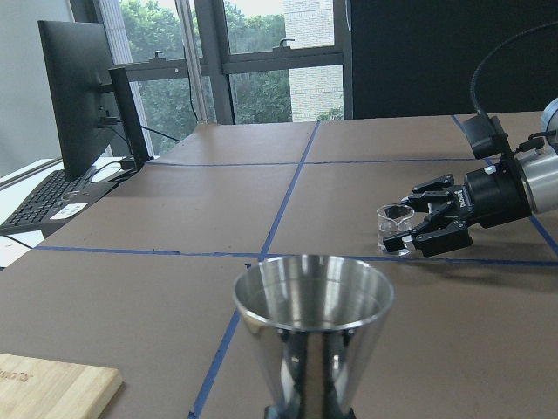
The depth of the point at column 2, row 168 minus the depth of the point at column 285, row 154 comes out to 102.8 centimeters.
The z-distance from the camera to the point at column 143, row 279 is 56.8 centimeters.
Along the optical axis, the point at column 166, row 162 is offset behind the point at column 485, row 271 by 54.1 centimeters.
